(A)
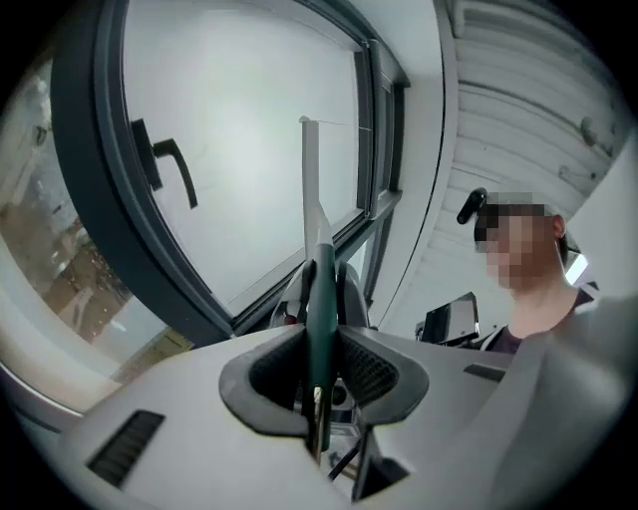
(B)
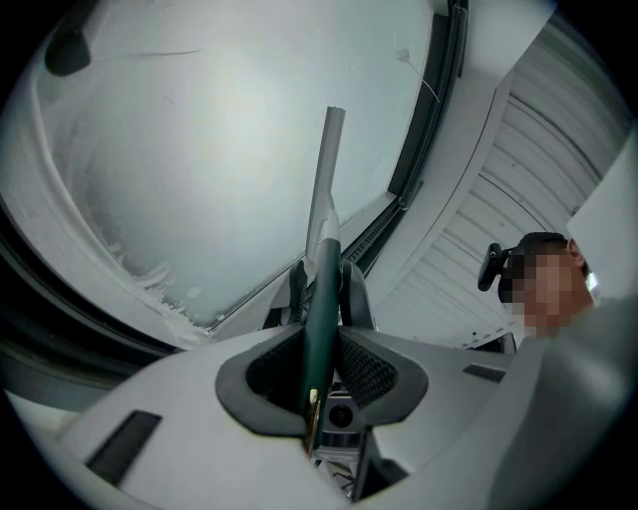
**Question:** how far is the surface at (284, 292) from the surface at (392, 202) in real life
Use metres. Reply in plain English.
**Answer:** Around 0.579 m.

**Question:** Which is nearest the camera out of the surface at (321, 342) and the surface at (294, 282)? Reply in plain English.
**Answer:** The nearer one is the surface at (321, 342).

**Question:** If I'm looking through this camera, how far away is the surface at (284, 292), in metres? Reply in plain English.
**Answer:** Close to 0.114 m.

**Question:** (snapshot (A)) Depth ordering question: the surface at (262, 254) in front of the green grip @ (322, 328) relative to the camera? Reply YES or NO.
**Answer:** NO.

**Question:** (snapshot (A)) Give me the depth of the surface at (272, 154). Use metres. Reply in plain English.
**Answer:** 0.345 m.

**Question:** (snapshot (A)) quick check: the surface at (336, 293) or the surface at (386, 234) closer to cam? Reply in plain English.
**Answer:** The surface at (336, 293), I think.

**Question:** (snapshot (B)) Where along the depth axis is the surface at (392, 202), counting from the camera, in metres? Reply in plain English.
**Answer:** Around 0.550 m.

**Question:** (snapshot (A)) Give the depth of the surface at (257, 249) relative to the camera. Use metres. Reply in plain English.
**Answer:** The surface at (257, 249) sits about 0.424 m away.

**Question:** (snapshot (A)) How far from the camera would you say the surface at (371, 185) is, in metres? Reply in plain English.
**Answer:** The surface at (371, 185) sits about 0.665 m away.

